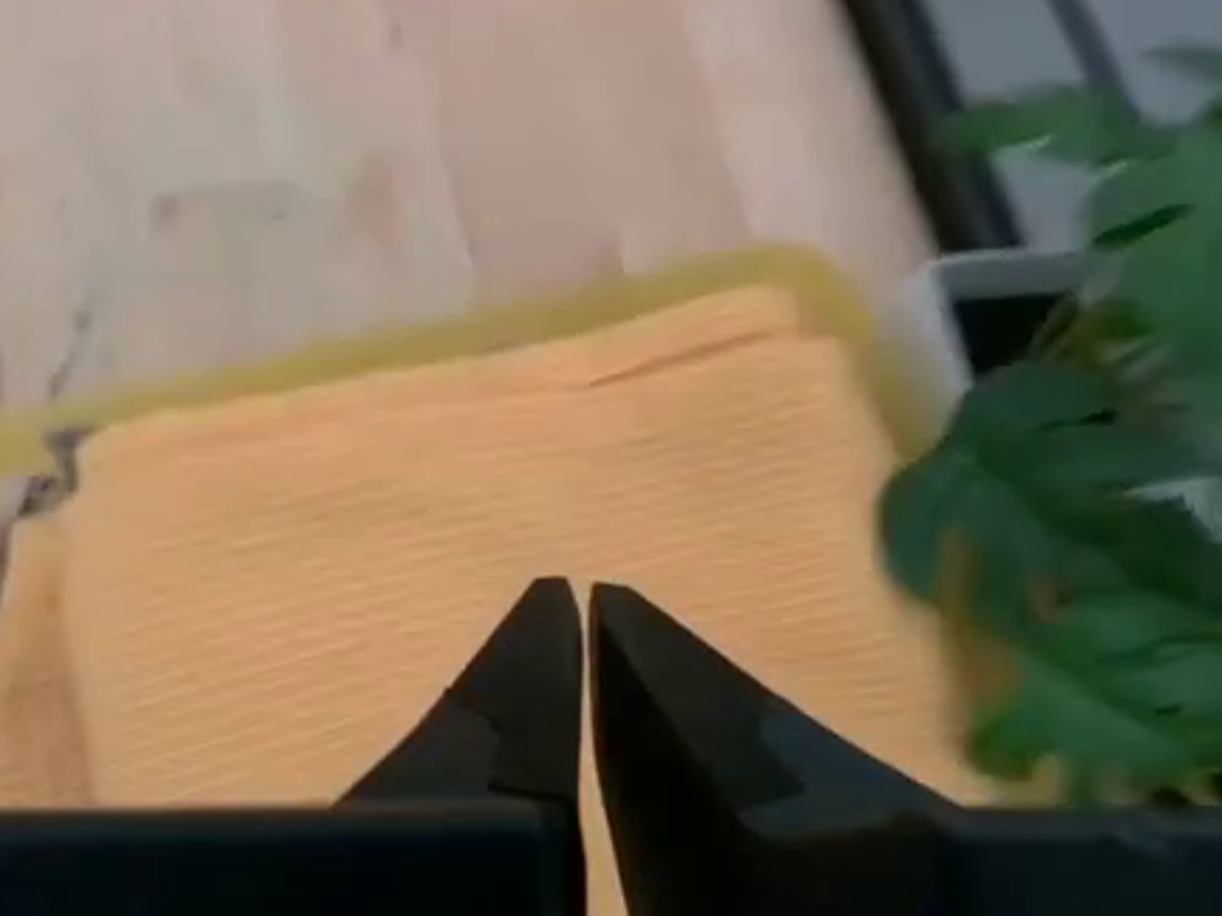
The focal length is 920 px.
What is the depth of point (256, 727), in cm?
16.8
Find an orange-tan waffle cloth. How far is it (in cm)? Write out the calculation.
Location: (290, 554)
Edge pixels: (15, 547), (871, 544)
Size in pixels = sqrt((871 - 15)**2 + (547 - 544)**2) = 856 px
Actual size ~ 16.8 cm
Distance = focal length * actual size / size in pixels = 920 * 16.8 / 856 = 18.1 cm
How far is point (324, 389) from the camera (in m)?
0.19
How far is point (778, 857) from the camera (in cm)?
5.3
